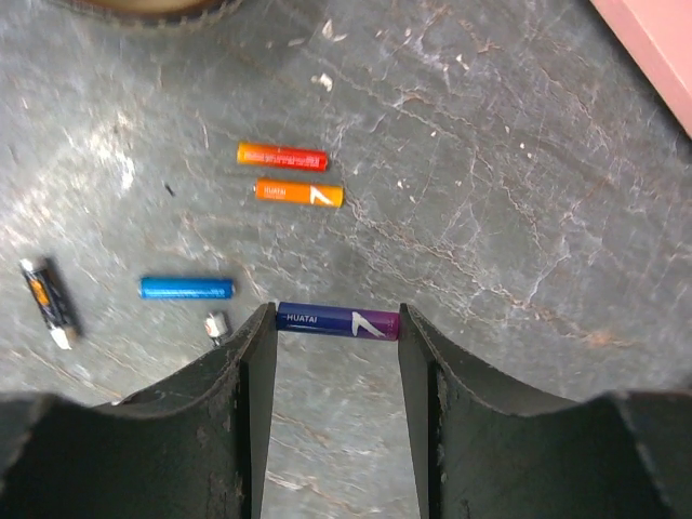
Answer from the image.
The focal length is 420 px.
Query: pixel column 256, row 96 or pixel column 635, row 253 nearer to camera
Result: pixel column 256, row 96
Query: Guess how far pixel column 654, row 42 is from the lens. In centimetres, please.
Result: 22.3 centimeters
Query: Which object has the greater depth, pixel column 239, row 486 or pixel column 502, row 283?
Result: pixel column 502, row 283
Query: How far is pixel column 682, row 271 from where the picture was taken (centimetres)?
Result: 28.0 centimeters
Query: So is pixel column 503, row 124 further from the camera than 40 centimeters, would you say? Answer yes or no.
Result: no
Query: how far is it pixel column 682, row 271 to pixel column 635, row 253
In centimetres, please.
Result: 4.3 centimeters
